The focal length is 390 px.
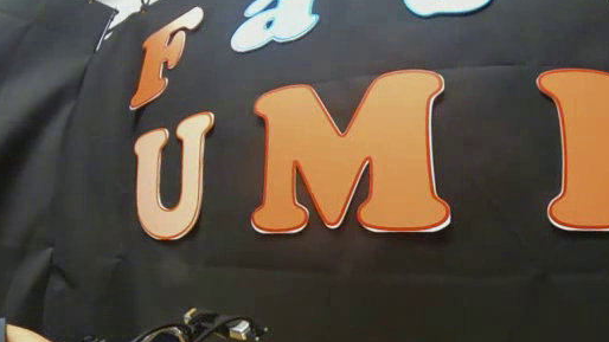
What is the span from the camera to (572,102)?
482 millimetres

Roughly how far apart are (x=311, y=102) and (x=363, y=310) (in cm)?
43.2

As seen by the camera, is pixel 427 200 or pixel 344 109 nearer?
pixel 427 200

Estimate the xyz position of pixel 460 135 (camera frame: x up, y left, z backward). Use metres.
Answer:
(0.071, -0.238, -0.561)

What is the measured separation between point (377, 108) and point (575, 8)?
0.438 m

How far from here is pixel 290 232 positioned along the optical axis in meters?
0.672

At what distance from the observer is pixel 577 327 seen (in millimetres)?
420

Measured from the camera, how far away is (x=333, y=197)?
0.641 m

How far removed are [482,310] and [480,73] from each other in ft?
1.439

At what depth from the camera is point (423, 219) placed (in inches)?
22.13

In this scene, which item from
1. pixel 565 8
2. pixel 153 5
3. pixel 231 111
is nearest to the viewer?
pixel 565 8

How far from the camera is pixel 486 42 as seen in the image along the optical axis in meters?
0.573

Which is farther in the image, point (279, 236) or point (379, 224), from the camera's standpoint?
point (279, 236)

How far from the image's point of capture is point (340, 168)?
2.107ft

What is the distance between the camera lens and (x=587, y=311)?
0.418 meters

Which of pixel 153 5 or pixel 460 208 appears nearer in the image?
pixel 460 208

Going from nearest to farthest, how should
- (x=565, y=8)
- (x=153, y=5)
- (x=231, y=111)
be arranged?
(x=565, y=8), (x=231, y=111), (x=153, y=5)

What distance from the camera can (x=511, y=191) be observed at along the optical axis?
50.8cm

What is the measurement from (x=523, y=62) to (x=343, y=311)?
1.890 ft

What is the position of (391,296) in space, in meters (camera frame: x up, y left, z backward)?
(-0.228, -0.139, -0.570)

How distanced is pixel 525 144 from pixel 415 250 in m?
0.258

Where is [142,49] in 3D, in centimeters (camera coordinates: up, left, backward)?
(46.2, 52.1, -107.8)

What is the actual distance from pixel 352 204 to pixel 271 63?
39.0 centimetres
